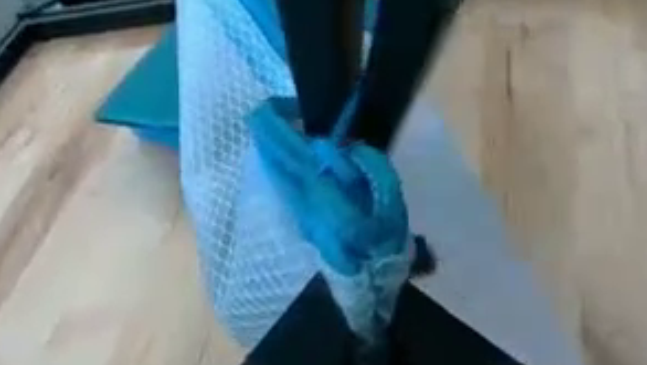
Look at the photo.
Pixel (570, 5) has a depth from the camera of 0.500 m.
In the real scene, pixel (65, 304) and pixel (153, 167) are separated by 0.116 m, point to point.
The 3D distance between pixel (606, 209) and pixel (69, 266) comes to 0.312 m.
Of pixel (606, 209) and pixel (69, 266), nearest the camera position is pixel (606, 209).
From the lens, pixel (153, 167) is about 0.490 m away.
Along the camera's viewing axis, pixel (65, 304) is 0.417 m out.
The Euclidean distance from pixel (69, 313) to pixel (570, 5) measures 0.386 m.
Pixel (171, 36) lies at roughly 0.510 m from the camera.
